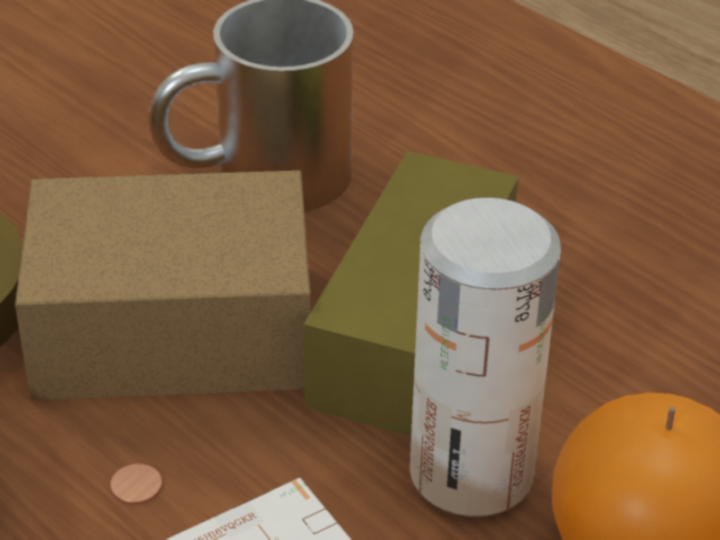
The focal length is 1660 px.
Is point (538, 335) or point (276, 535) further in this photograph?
point (538, 335)

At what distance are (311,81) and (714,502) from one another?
0.981 feet

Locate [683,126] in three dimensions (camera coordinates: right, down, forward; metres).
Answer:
(0.178, -0.079, 0.914)

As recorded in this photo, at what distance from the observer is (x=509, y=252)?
2.027 feet

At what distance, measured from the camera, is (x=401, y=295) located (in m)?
0.726

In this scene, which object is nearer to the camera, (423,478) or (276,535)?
(276,535)

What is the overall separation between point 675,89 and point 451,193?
22.0cm

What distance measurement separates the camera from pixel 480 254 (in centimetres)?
61.7

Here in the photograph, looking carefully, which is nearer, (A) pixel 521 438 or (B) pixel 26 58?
(A) pixel 521 438

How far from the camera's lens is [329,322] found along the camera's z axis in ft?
2.335

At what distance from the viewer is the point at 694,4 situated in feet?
9.292

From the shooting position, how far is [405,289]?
72.9cm

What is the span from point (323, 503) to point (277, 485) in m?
0.022

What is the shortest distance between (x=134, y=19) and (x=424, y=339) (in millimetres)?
420

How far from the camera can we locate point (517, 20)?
996mm

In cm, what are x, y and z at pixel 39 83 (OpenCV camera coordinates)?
(-18.1, -10.6, 93.8)

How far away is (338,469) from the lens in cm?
71.5
